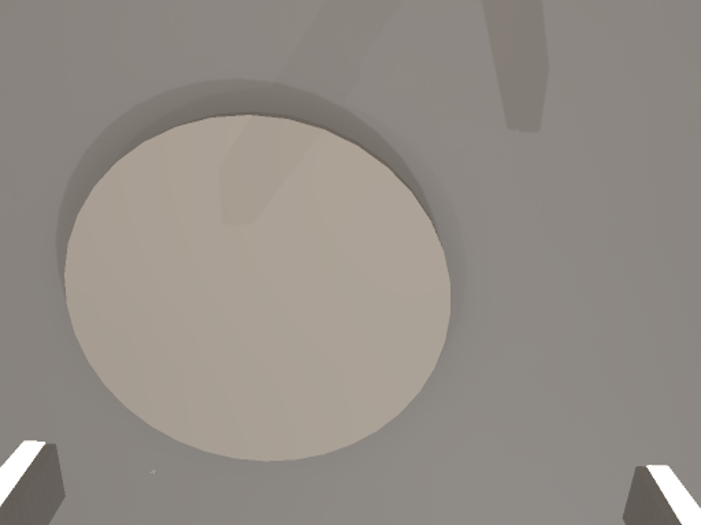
Prompt: Of the coaster near (258, 286) and point (73, 442), which sits deeper in the scene?
Response: point (73, 442)

Prompt: Let me know the depth of point (341, 142). In inches, please.
Response: 4.9

Prompt: In this picture, how far from the camera is point (296, 265), in inches?
Response: 5.3

Prompt: Tell me the distance from the viewpoint to point (341, 238). In inches, please.
Response: 5.2

Prompt: How much is the distance from point (412, 249) to the coaster near (258, 286), in inches?
Response: 1.4

Prompt: Estimate the distance between the camera and point (412, 249). In inches, please.
Response: 5.3

Prompt: Estimate depth: point (59, 212). In inches, please.
Response: 5.4

